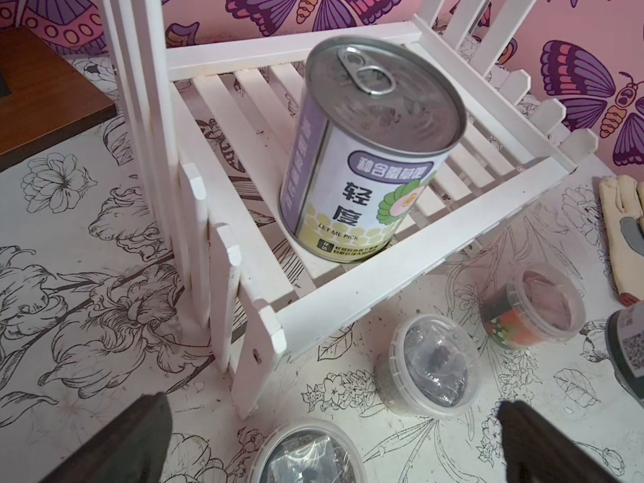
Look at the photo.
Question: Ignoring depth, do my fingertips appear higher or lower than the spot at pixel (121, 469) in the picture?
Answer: higher

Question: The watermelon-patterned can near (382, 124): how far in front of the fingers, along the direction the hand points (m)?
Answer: 0.082 meters

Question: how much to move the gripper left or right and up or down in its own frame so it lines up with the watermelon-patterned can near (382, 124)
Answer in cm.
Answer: 2.0 centimeters right and 5.6 centimeters up

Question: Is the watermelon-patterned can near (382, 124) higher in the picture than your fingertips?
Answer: yes

